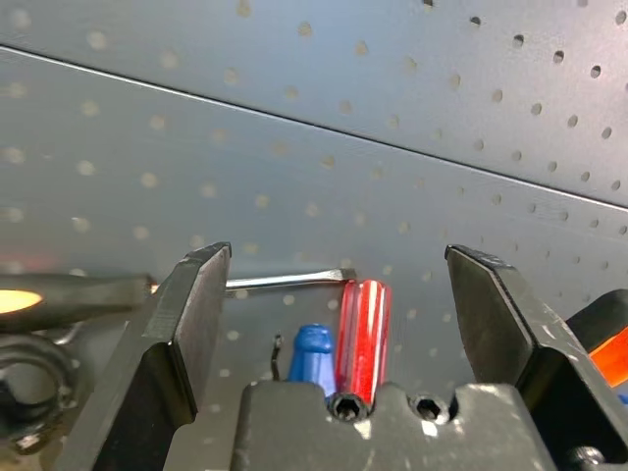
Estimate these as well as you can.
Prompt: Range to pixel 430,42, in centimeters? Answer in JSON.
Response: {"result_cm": 17.0}

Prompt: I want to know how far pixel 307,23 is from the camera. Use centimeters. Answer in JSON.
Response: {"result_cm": 15.7}

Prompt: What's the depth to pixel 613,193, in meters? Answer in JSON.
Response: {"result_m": 0.224}

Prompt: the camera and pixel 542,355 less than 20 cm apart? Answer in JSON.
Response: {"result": true}

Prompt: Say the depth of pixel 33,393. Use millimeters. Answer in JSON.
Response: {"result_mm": 150}

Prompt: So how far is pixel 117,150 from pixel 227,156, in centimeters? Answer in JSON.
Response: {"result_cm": 4.4}

